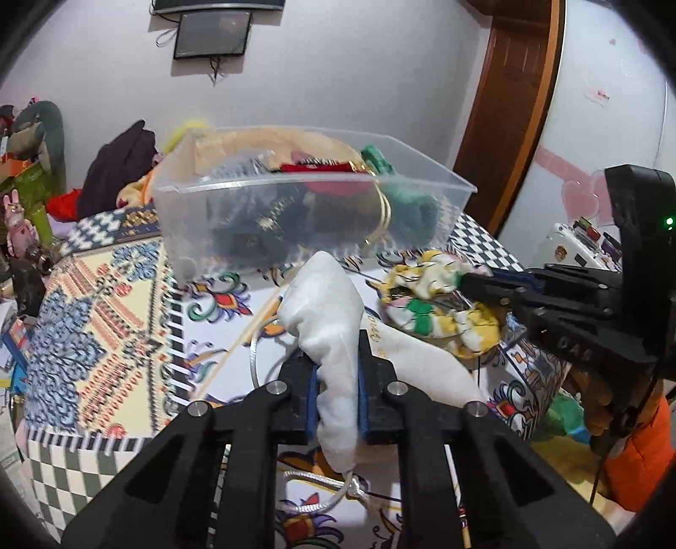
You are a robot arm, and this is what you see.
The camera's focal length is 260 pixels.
the spot at x=256, y=308 camera range = 161 millimeters.
the spot at x=344, y=116 camera range = 1520 millimeters.
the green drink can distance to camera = Not visible.
